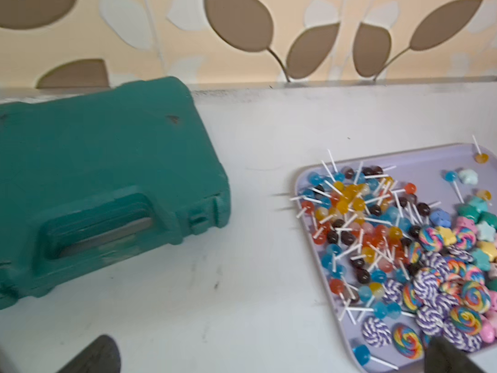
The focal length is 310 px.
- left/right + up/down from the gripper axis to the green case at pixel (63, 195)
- 0.19 m left and 0.05 m down
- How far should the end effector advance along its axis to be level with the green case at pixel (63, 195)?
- 0.17 m
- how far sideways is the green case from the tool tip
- 0.19 m left
